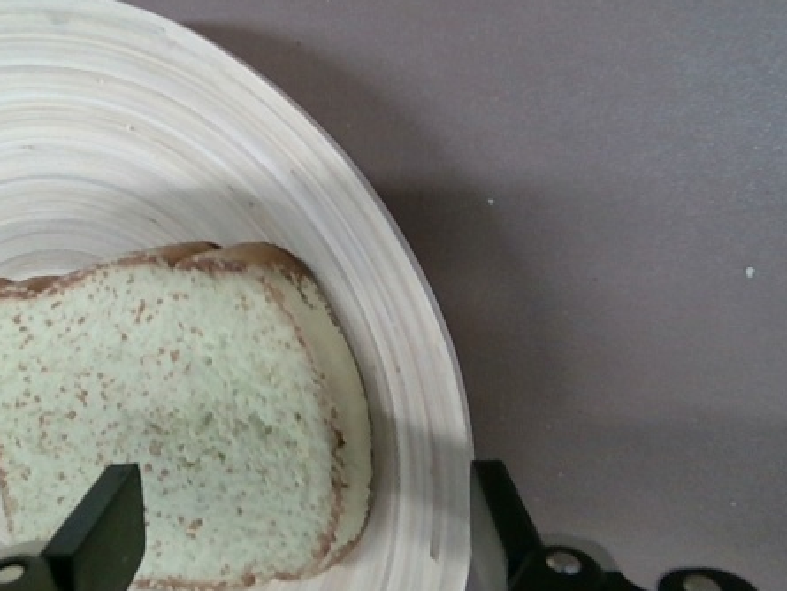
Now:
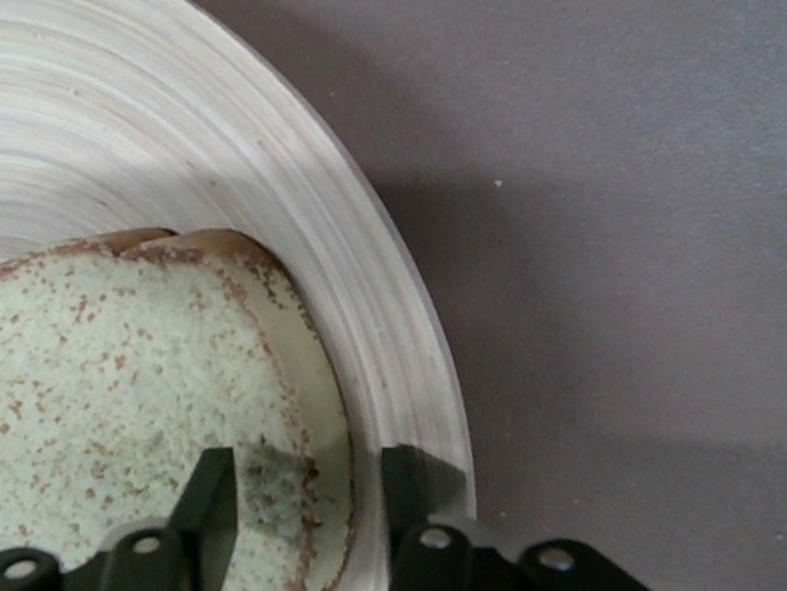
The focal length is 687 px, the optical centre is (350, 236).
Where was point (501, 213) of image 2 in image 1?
[494, 227]
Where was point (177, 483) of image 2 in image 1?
[224, 457]
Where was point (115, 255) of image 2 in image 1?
[171, 266]
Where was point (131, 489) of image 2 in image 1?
[184, 462]
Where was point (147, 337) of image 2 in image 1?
[198, 333]
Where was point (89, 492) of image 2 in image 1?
[147, 467]
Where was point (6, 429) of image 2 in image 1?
[73, 415]
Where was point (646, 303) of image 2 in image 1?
[618, 303]
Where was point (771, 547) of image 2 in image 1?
[728, 512]
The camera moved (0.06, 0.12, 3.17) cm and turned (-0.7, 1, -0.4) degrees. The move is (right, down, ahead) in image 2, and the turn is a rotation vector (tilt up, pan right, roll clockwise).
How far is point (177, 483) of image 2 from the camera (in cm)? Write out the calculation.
In image 1: (224, 457)
Lens distortion: small
Corrected for the turn = (224, 457) rotated by (0.7, -1, 0.4) degrees = (211, 448)
Shift in y = 448 - 483 = -35 px
Pixels from centre = 448 - 236 = 212 px
Depth = (focal length × move down - pixels from centre × move ahead) / shift = (687 × 0.12 - 212 × 3.17) / (-35) = (82.44 - 672.04) / (-35) = -589.6 / (-35) = 16.8 cm
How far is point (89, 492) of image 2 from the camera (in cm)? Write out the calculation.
In image 1: (147, 467)
Lens distortion: small
Corrected for the turn = (147, 467) rotated by (0.7, -1, 0.4) degrees = (133, 457)
Shift in x = 133 - 89 = 44 px
Pixels from centre = 133 - 350 = -217 px
Depth = (focal length × move right - pixels from centre × move ahead) / shift = (687 × 0.06 - (-217) × 3.17) / 44 = (41.22 - (-687.89)) / 44 = 729.11 / 44 = 16.6 cm
